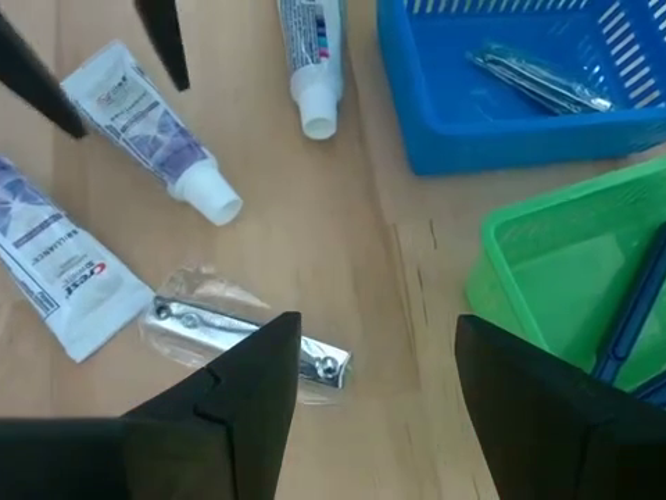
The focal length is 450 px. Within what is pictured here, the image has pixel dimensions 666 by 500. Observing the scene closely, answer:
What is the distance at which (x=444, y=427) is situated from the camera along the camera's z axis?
17.7 centimetres

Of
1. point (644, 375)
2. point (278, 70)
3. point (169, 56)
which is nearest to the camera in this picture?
point (169, 56)

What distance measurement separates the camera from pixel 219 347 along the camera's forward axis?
0.566 feet

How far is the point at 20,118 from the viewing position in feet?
0.65

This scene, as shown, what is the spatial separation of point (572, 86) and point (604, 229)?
0.08 meters

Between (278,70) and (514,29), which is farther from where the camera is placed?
(514,29)

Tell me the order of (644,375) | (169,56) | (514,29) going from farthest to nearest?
(514,29) > (644,375) > (169,56)

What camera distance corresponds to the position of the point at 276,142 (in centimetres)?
20.9

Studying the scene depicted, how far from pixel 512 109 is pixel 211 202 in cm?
15.7

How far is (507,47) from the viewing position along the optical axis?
23.6 cm

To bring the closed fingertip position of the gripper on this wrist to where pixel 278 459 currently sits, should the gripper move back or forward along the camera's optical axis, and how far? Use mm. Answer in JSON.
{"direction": "back", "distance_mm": 23}

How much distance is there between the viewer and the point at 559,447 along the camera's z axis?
0.06 meters

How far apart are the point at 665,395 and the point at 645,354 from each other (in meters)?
0.03

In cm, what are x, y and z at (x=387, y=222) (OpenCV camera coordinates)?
(2.5, -1.2, 20.2)

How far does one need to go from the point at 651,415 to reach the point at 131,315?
169 mm

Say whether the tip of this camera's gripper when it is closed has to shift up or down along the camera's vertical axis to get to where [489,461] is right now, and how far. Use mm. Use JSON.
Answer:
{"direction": "down", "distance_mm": 22}

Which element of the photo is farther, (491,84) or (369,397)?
(491,84)

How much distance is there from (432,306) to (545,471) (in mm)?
126

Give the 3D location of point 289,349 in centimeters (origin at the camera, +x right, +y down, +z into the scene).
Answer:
(-0.8, 1.9, 8.8)

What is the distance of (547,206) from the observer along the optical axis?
0.483 ft

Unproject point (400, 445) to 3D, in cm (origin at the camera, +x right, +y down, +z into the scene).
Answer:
(2.6, 7.6, 17.3)

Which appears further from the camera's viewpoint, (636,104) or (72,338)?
(636,104)

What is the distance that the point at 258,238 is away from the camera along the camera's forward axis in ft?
0.64

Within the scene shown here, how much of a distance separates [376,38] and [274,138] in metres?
0.08

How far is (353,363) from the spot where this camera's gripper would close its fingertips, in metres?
0.08

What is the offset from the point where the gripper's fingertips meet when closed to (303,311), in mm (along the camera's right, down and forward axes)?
(-26, 6, 77)

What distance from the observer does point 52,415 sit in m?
0.17
